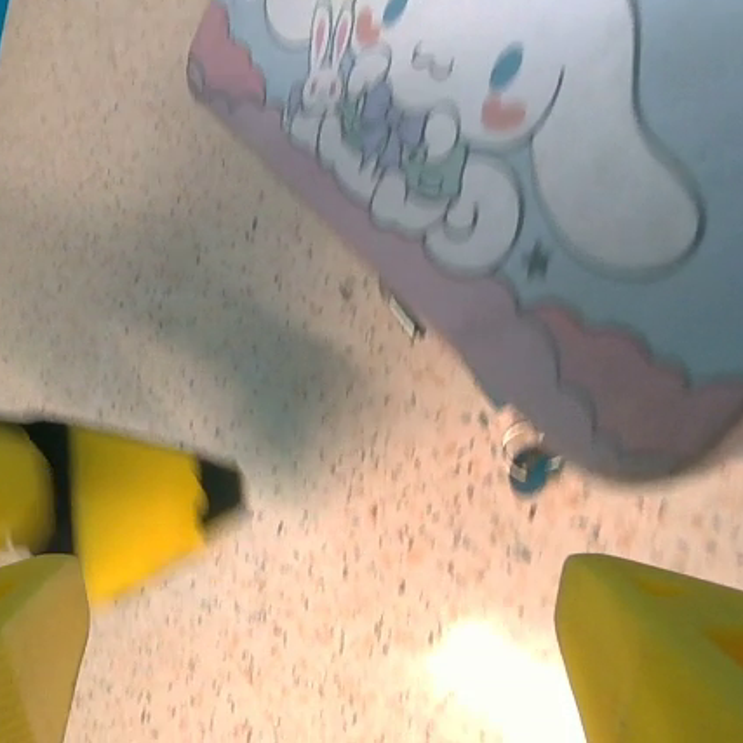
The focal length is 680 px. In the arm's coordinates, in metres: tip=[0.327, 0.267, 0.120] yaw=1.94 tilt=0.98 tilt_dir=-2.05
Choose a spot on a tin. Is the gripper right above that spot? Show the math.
Tin: pixel (569, 138)
Spot straight below the gripper: (628, 537)
Gap right in the picture ≈ 0.027 m, after correcting for the viewing angle (in raw pixels, the point is left of the landing spot)
Gap up in the picture ≈ 0.069 m
Picture right, in the arm's axes = (cos(yaw), sin(yaw)) = (cos(1.94), sin(1.94)) = (-0.361, 0.933)
Picture up, in the arm's axes = (-sin(yaw), cos(yaw)) = (-0.933, -0.361)
Move = gap right * picture right + gap up * picture up = 0.027 * (-0.361, 0.933) + 0.069 * (-0.933, -0.361) = (-0.074, 0.000) m
Goal = tip + move = (0.327, 0.267) + (-0.074, 0.000) = (0.253, 0.267) m
Distance to move = sqrt((-0.074)^2 + 0.000^2) = 0.074 m
Lined up (within 0.02 m)? 0.074 >= 0.02, so no
